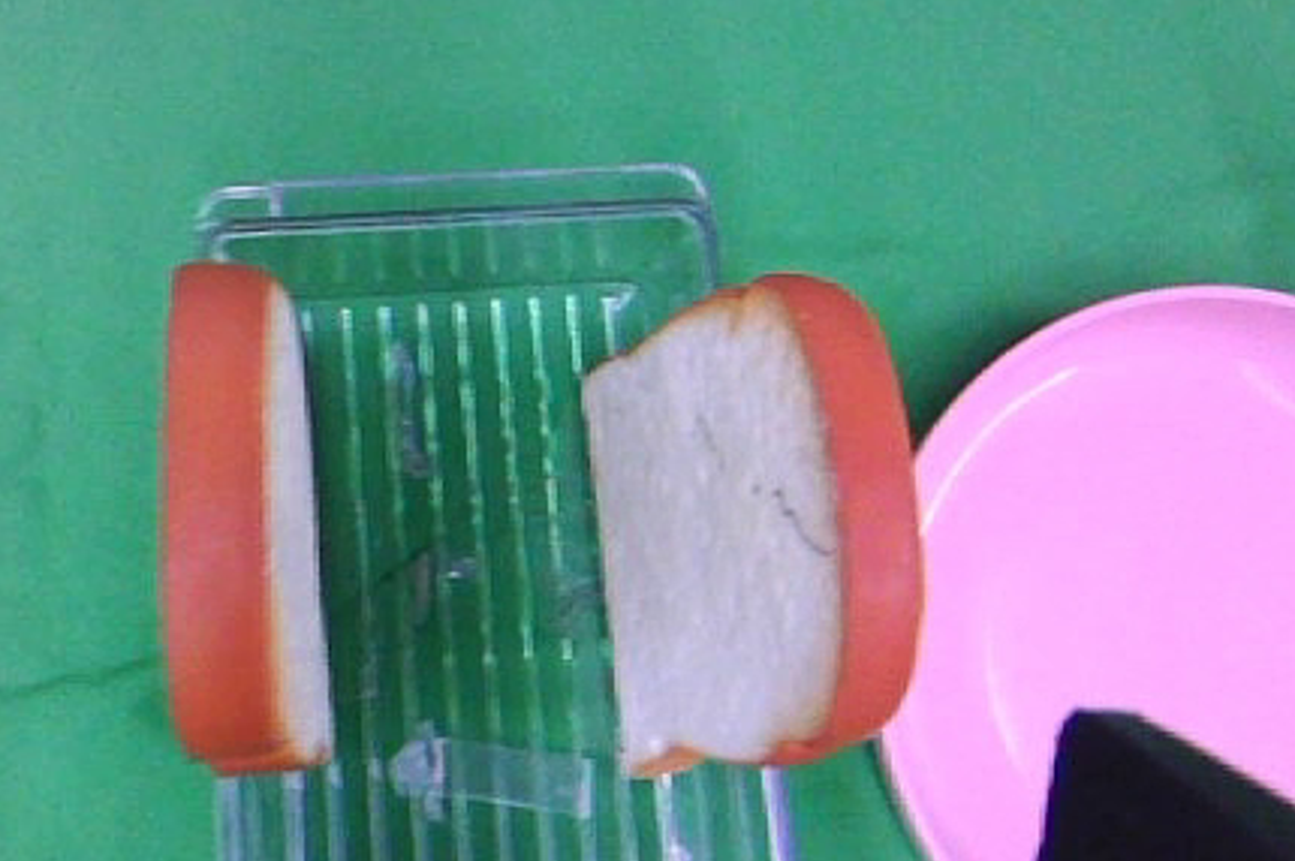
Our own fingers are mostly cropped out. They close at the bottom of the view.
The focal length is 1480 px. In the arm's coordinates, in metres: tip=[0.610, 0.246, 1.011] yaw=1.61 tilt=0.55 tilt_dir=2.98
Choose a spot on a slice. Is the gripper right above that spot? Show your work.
Slice: pixel (242, 501)
Where the gripper would land: (319, 744)
Gap right in the image ~ -0.017 m
Gap up in the image ~ 0.045 m
Image right, in the arm's axes = (cos(yaw), sin(yaw)) = (cos(1.61), sin(1.61)) = (-0.039, 0.999)
Image up, in the arm's axes = (-sin(yaw), cos(yaw)) = (-0.999, -0.039)
Move = gap right * image right + gap up * image up = -0.017 * (-0.039, 0.999) + 0.045 * (-0.999, -0.039) = (-0.044, -0.019) m
Goal = tip + move = (0.610, 0.246) + (-0.044, -0.019) = (0.566, 0.227) m
Distance to move = sqrt((-0.044)**2 + (-0.019)**2) = 0.048 m
Lined up (within 0.02 m)? 0.048 >= 0.02, so no
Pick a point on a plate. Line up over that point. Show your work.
Plate: pixel (1170, 486)
Where the gripper would land: (319, 744)
Gap right in the image ~ 0.247 m
Gap up in the image ~ 0.071 m
Image right, in the arm's axes = (cos(yaw), sin(yaw)) = (cos(1.61), sin(1.61)) = (-0.039, 0.999)
Image up, in the arm's axes = (-sin(yaw), cos(yaw)) = (-0.999, -0.039)
Move = gap right * image right + gap up * image up = 0.247 * (-0.039, 0.999) + 0.071 * (-0.999, -0.039) = (-0.081, 0.244) m
Goal = tip + move = (0.610, 0.246) + (-0.081, 0.244) = (0.529, 0.490) m
Distance to move = sqrt((-0.081)**2 + 0.244**2) = 0.257 m
Already lined up (within 0.02 m)? 0.257 >= 0.02, so no
